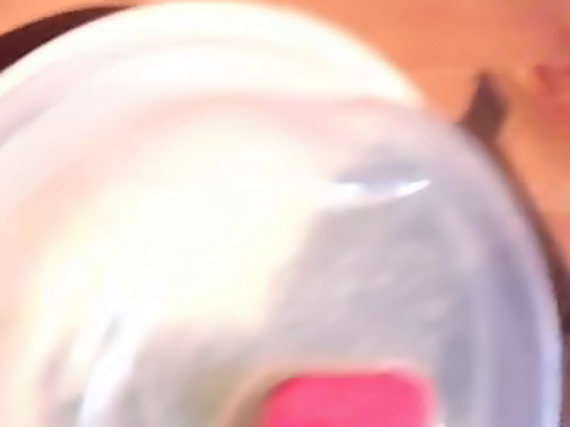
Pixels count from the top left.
Q: distance between the spot at (202, 66) and the spot at (330, 294)?
A) 4.9 centimetres
B) 8.0 centimetres
C) 1.8 centimetres
D) 3.0 centimetres
B)
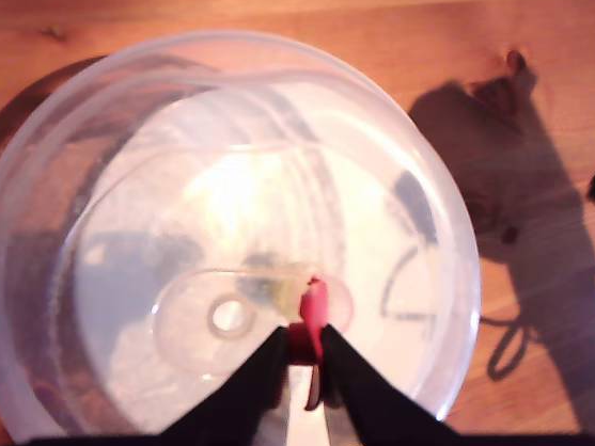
Q: distance between the spot at (74, 414) and the spot at (270, 198)?
A) 19.4 centimetres
B) 11.0 centimetres
B)
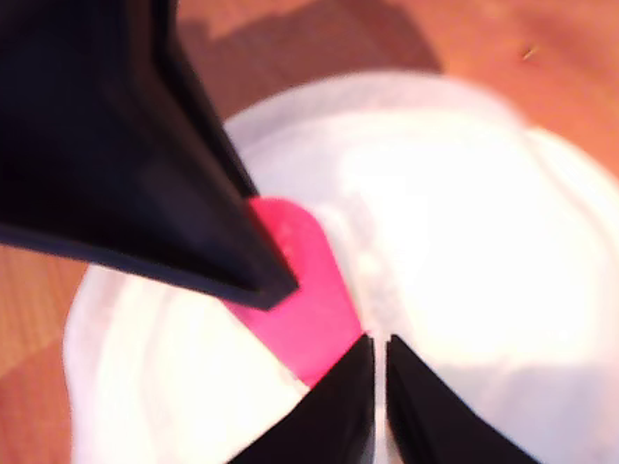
Q: distance between the spot at (294, 141) and the spot at (80, 308)?
A) 6.0 centimetres
B) 10.8 centimetres
B)
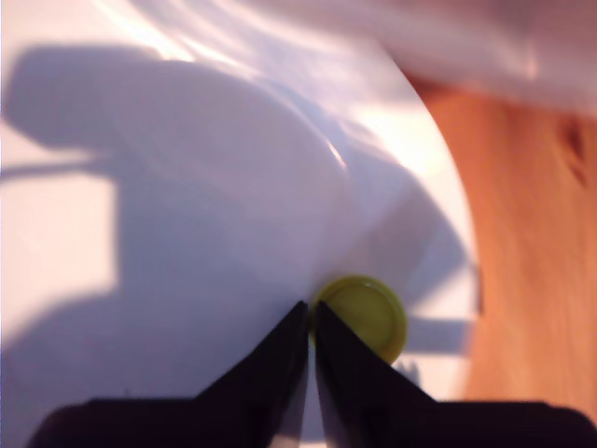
Q: distance between the spot at (25, 240) and the spot at (404, 398)?
A) 10.9 centimetres
B) 5.1 centimetres
C) 2.4 centimetres
D) 23.0 centimetres
A)
